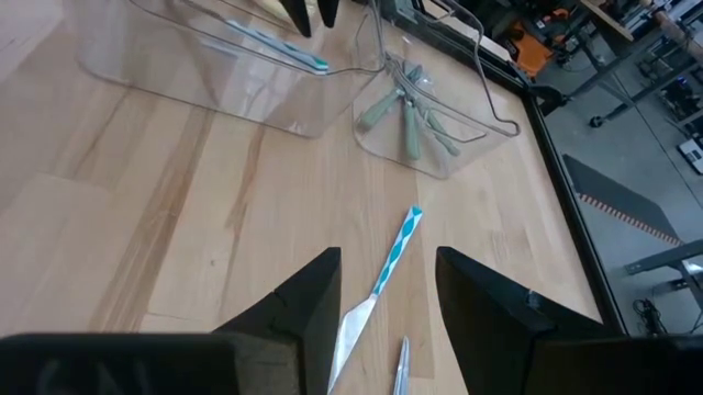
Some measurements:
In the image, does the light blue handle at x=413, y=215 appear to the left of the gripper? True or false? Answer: False
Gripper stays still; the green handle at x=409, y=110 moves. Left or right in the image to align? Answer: Left
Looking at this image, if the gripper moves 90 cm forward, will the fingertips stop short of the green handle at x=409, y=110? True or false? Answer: False
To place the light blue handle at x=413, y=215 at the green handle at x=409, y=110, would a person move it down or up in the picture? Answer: Up
